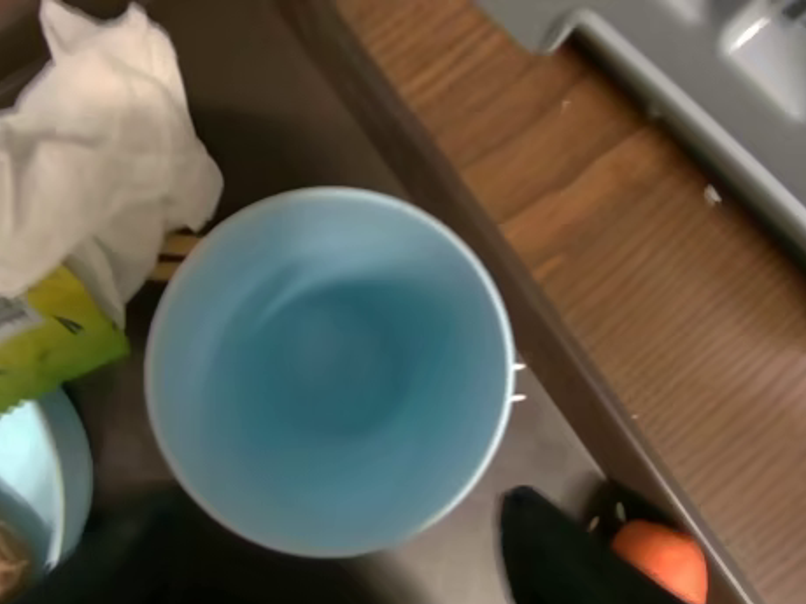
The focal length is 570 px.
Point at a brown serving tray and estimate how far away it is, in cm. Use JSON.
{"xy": [307, 123], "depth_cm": 21.0}
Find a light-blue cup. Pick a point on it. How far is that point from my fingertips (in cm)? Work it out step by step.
Where the fingertips would meet: pixel (335, 517), depth ≈ 9.5 cm
Light-blue cup: pixel (291, 298), depth ≈ 15.5 cm
Ahead = object depth − fingertip depth = 15.5 − 9.5 = 6.0 cm
Right of the fingertips ≈ -1.2 cm
Down from the fingertips ≈ -3.9 cm
Total distance = √(ahead² + right² + down²) = √(6.0² + (-1.2)² + (-3.9)²) = 7.3 cm
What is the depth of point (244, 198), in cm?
20.8
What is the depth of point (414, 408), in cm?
15.1
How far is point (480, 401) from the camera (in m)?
0.123
